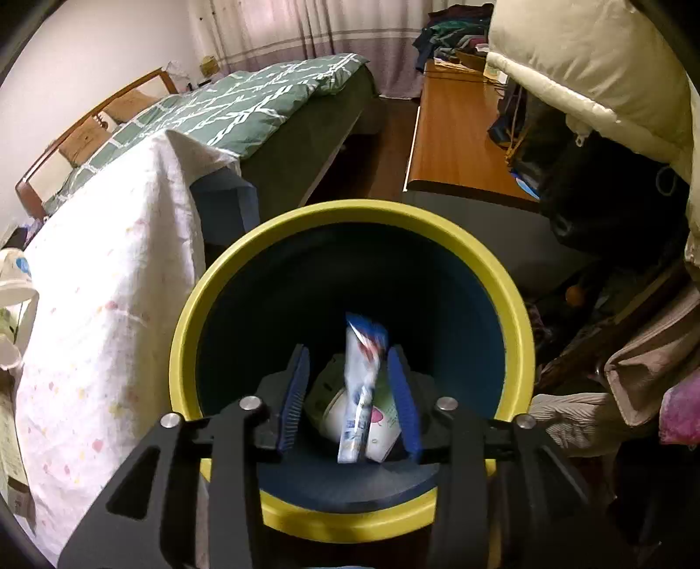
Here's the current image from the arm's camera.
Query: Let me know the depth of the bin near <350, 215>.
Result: 212 millimeters
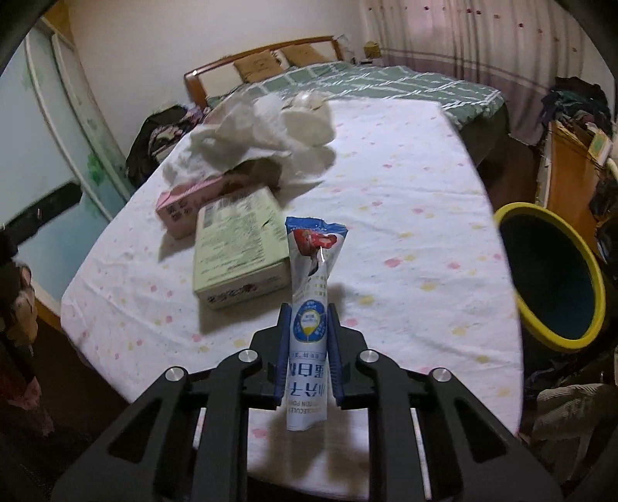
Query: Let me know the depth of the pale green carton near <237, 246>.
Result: 175 millimeters
